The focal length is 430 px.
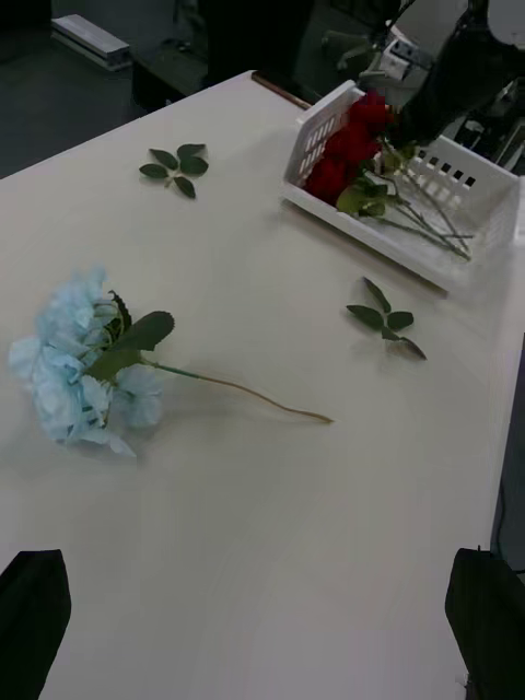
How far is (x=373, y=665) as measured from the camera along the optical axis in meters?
0.35

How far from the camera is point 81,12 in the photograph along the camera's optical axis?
2547 millimetres

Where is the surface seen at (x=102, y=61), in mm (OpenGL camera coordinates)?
(-835, 1529, -2243)

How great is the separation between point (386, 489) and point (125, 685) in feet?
0.95

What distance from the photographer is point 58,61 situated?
2175 mm

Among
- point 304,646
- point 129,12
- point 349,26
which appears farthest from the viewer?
point 349,26

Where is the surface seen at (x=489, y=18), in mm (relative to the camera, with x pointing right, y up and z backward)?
(243, 352, -450)

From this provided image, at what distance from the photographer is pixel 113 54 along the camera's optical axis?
2234mm

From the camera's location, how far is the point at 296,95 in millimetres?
935

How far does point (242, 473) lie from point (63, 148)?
1.90m

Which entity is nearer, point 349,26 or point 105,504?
point 105,504

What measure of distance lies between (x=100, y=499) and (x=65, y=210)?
382mm

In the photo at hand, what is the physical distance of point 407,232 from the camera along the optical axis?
2.403ft

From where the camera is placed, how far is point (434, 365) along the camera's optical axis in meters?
0.58

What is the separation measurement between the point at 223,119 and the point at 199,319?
49.2 centimetres

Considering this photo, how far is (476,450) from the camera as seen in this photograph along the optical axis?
1.690 ft

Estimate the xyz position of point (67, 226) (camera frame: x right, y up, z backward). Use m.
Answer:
(-0.245, 0.157, -0.542)

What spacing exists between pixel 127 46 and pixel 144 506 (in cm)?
268.7

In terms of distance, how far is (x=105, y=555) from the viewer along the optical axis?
13.69 inches

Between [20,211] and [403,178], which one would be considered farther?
[403,178]

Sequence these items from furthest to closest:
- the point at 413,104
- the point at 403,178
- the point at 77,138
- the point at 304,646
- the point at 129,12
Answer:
1. the point at 129,12
2. the point at 77,138
3. the point at 403,178
4. the point at 413,104
5. the point at 304,646

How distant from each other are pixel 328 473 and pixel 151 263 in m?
0.33
